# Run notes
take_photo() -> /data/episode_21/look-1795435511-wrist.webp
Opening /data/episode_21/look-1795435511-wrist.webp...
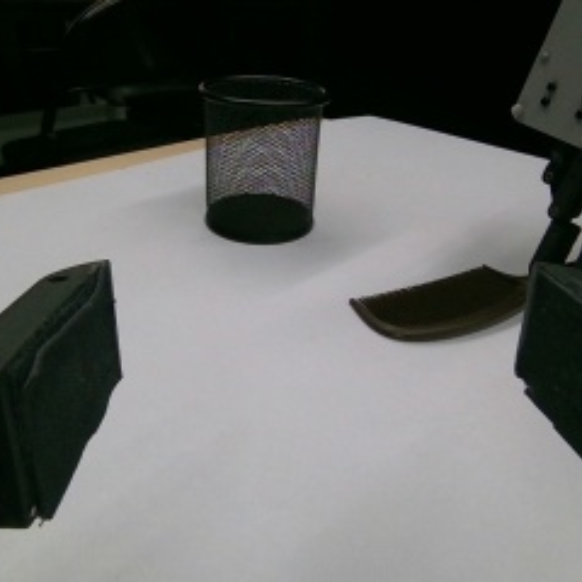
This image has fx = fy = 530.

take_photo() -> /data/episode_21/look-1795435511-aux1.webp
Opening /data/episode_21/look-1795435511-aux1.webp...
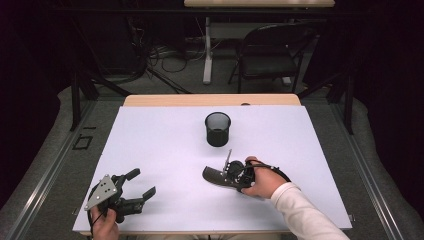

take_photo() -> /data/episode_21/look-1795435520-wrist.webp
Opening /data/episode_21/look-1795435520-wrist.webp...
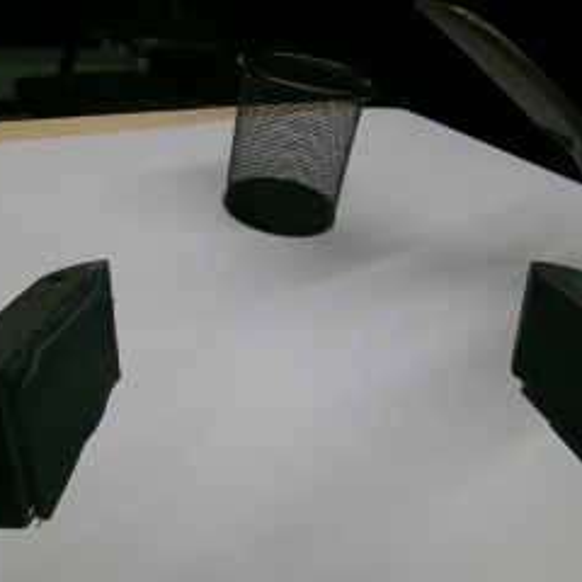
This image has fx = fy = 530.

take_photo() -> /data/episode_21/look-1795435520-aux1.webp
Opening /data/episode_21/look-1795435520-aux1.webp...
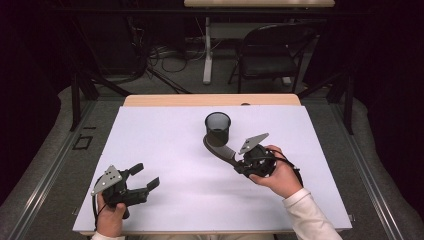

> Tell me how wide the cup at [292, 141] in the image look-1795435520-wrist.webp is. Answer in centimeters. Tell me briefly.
7.7 cm or so.
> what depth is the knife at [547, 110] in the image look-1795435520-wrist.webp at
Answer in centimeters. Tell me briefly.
Approximately 24.3 cm.
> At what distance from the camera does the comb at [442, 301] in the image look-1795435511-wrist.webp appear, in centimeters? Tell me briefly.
Maybe 31.4 cm.
